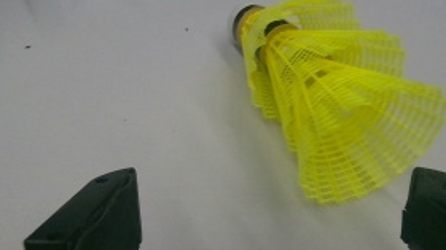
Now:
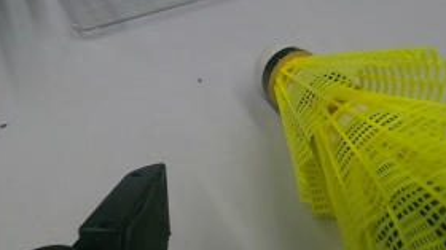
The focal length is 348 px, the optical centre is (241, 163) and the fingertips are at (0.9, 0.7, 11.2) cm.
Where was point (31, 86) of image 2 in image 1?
[48, 22]
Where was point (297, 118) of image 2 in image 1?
[254, 52]
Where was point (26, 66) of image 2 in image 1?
[43, 7]
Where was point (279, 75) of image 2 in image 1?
[244, 25]
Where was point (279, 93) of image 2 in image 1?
[243, 38]
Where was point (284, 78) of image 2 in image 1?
[246, 27]
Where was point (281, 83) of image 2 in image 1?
[245, 30]
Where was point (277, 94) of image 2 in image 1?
[242, 39]
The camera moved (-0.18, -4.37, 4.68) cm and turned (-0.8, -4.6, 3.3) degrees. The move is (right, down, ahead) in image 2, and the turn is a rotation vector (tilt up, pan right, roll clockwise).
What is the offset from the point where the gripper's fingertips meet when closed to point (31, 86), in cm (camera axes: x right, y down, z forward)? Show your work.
In image 1: (48, 22)
Lens distortion: small
With the camera's turn undone = (48, 22) rotated by (0.8, 4.6, -3.3) degrees = (75, 32)
Shift in y = 32 - 86 = -54 px
Pixels from centre = 32 - 163 = -131 px
Depth = (focal length · move down - pixels from centre · move ahead) / shift = (348 · (-4.37) - (-131) · 4.68) / (-54) = (-1520.76 - (-613.08)) / (-54) = -907.68 / (-54) = 16.8 cm
Right of the camera ≈ -10.3 cm
Down from the camera ≈ -3.8 cm
Offset = (right, down, depth) - fingertips = (-10.3, -3.8, 16.8) - (0.9, 0.7, 11.2) = (-11.2, -4.5, 5.6) cm
If I closed now, would that point be between the fingertips? no
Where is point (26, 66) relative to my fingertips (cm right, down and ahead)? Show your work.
In image 1: (43, 7)
Lens distortion: small
With the camera's turn undone = (43, 7) rotated by (0.8, 4.6, -3.3) degrees = (69, 18)
Shift in y = 18 - 66 = -48 px
Pixels from centre = 18 - 163 = -145 px
Depth = (focal length · move down - pixels from centre · move ahead) / shift = (348 · (-4.37) - (-145) · 4.68) / (-48) = (-1520.76 - (-678.6)) / (-48) = -842.16 / (-48) = 17.5 cm
Right of the camera ≈ -10.9 cm
Down from the camera ≈ -5.0 cm
Offset = (right, down, depth) - fingertips = (-10.9, -5.0, 17.5) - (0.9, 0.7, 11.2) = (-11.8, -5.7, 6.3) cm
If I closed now, would that point be between the fingertips? no
